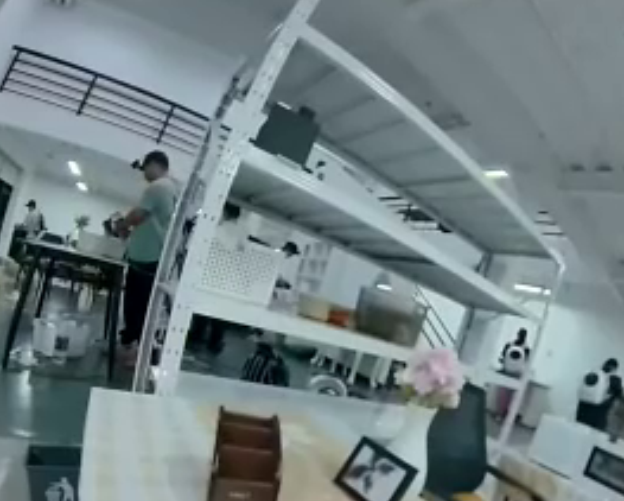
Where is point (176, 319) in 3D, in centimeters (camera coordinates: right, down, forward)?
(-36.2, 16.5, 95.6)

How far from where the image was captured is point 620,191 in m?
2.26

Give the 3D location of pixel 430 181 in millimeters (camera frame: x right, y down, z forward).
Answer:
(573, -365, 1800)

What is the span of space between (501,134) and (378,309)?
66.62 inches

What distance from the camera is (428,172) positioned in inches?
67.28

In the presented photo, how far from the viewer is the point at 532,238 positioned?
6.018 ft

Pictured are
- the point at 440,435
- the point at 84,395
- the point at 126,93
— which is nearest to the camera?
the point at 440,435

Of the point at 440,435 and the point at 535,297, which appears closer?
the point at 440,435

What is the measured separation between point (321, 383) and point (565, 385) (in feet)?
12.88

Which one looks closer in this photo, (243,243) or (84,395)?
(243,243)

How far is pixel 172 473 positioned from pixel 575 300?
5.42 m

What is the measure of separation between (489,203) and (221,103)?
1.29 metres

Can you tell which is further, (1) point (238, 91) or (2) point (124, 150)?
(2) point (124, 150)

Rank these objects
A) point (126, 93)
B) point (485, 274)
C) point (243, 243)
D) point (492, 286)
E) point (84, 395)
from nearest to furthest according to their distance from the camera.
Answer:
point (243, 243), point (492, 286), point (84, 395), point (485, 274), point (126, 93)

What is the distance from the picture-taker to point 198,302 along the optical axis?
3.232ft

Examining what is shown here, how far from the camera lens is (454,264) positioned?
1.45 meters

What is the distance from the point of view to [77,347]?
2.35 metres

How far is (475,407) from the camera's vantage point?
1.28 m

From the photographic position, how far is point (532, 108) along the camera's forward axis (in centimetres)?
236.1

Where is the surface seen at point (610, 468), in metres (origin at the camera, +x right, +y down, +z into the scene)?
(1.319, 0.890, 1.019)

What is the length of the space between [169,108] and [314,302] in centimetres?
562.0

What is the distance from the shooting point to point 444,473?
1070mm

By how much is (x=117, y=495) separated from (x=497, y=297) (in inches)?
67.94
